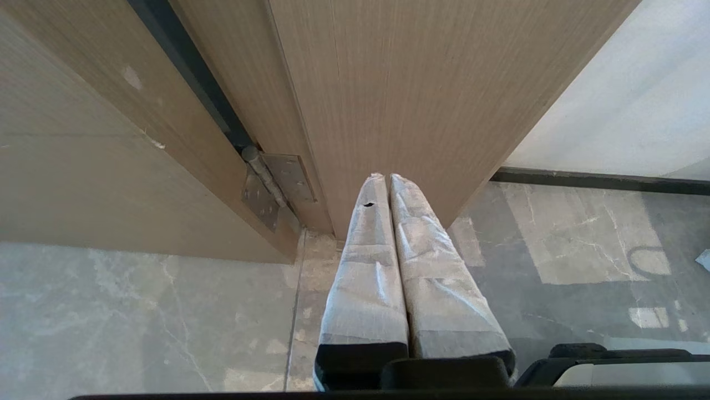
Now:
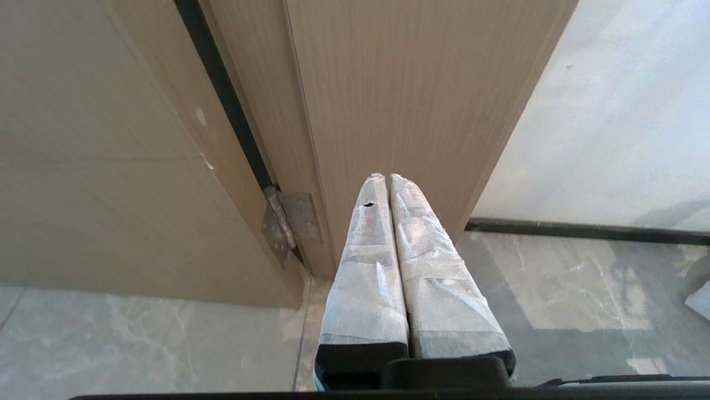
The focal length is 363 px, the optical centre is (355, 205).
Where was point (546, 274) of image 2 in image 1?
[557, 227]
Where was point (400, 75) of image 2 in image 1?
[418, 17]
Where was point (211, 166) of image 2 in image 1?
[159, 145]
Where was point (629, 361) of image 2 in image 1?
[633, 316]
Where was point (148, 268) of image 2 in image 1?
[123, 231]
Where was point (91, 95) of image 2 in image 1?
out of view
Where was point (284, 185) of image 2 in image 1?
[267, 145]
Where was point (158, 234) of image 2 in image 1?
[120, 205]
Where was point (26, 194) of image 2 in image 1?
out of view
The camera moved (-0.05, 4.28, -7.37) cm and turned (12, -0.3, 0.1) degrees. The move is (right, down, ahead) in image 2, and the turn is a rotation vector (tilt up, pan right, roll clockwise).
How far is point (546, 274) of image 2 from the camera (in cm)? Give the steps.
Same point in image 1: (557, 227)
Lens distortion: small
Without the rotation = (557, 227) rotated by (-12, 0.3, -0.1) degrees = (567, 305)
Parallax in y = 305 − 274 = 31 px
Pixels from centre = 305 − 205 = 100 px
Depth = (focal length × move down − pixels from centre × move ahead) / parallax = (363 × 4.28 − 100 × (-7.37)) / 31 = (1553.64 − (-737)) / 31 = 2290.64 / 31 = 73.9 cm
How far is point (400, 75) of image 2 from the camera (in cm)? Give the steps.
Same point in image 1: (418, 17)
Lens distortion: small
Without the rotation = (418, 17) rotated by (-12, 0.3, -0.1) degrees = (415, 105)
Parallax in y = 105 − 75 = 30 px
Pixels from centre = 105 − 205 = -100 px
Depth = (focal length × move down − pixels from centre × move ahead) / parallax = (363 × 4.28 − (-100) × (-7.37)) / 30 = (1553.64 − 737) / 30 = 816.64 / 30 = 27.2 cm
